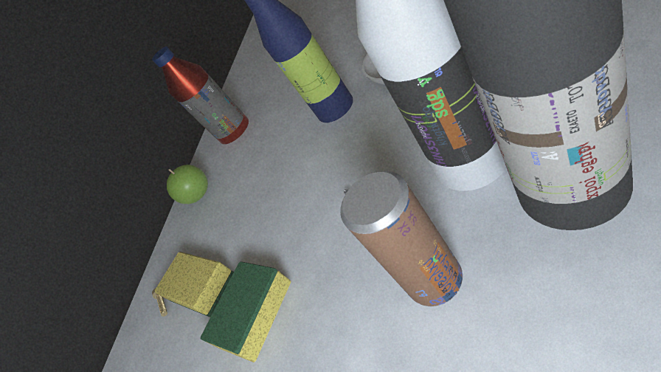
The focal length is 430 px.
the can at pixel (401, 237) z-depth: 0.296 m
more distant: pixel (401, 109) or the sponge at pixel (246, 310): The sponge at pixel (246, 310)
estimated 3D distance, the can at pixel (401, 237) to the bolt at pixel (160, 303): 0.388 m
estimated depth of the bottle at pixel (201, 97): 0.666 m
